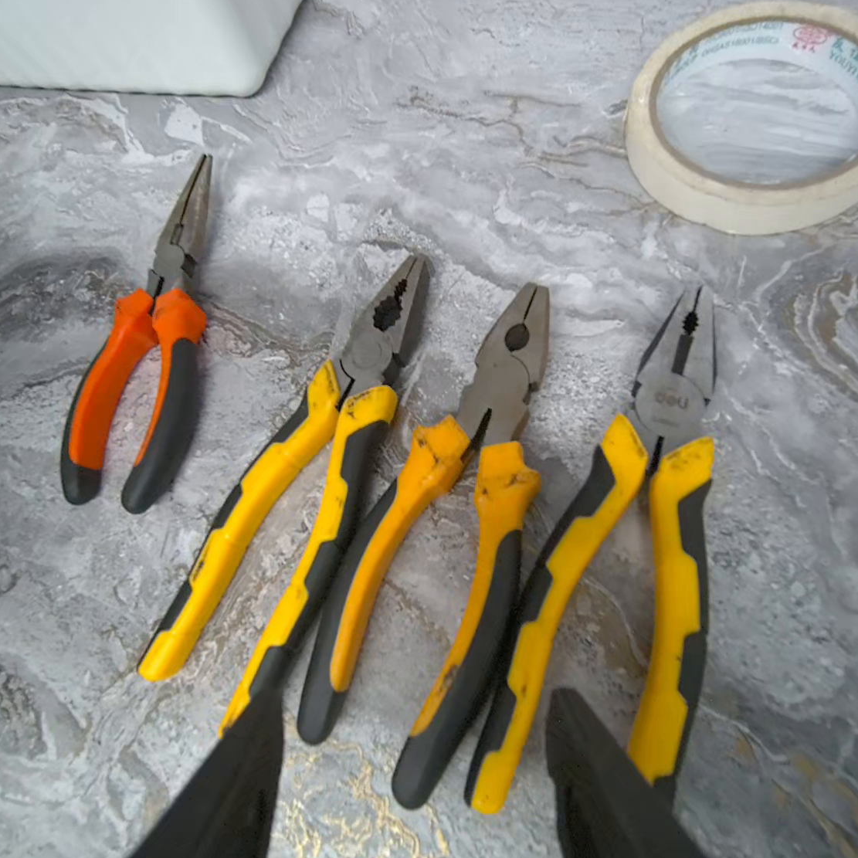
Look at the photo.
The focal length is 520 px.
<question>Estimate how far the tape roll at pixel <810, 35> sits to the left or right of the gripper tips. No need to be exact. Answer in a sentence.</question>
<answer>The sideways correction needed to align the end effector with the tape roll is 16 centimetres right.</answer>
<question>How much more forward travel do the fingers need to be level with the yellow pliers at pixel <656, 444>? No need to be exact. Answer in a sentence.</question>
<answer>In the pointing direction, the distance still to close between the jaws and the yellow pliers at pixel <656, 444> is 9 centimetres.</answer>
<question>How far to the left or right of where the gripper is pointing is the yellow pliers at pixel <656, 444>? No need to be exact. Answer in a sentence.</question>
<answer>The off-center distance of the yellow pliers at pixel <656, 444> from the gripper centerline is 8 centimetres right.</answer>
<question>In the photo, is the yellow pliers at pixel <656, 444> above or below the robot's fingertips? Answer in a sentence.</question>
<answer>The yellow pliers at pixel <656, 444> appears above the robot's fingertips in the photo.</answer>
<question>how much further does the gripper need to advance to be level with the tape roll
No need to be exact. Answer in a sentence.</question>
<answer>The tape roll lies ahead of the gripper tips, along the gripper axis, by 20 centimetres.</answer>
